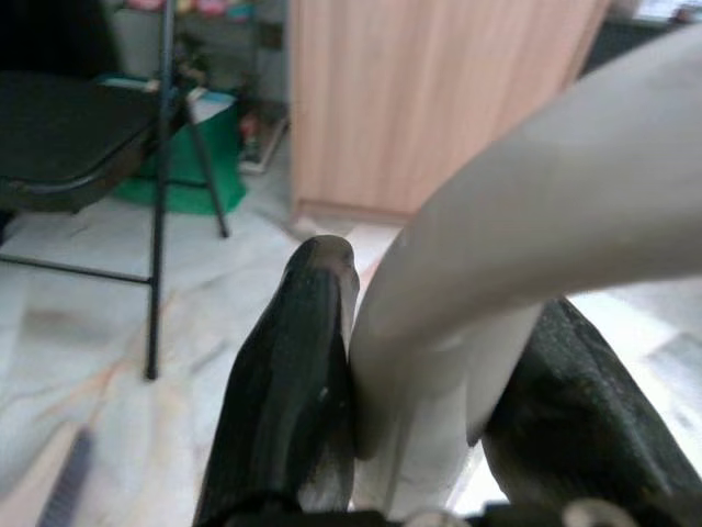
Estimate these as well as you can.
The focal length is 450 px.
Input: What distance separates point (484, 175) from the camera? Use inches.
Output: Approximately 2.4 inches.
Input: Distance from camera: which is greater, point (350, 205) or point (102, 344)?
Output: Looks like point (350, 205).
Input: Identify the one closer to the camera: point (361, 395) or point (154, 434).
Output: Point (361, 395) is the nearer one.
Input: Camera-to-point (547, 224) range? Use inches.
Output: Point (547, 224) sits about 2.2 inches away.
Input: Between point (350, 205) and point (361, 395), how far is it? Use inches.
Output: Close to 41.6 inches.
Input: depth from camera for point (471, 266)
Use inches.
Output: 2.4 inches from the camera.
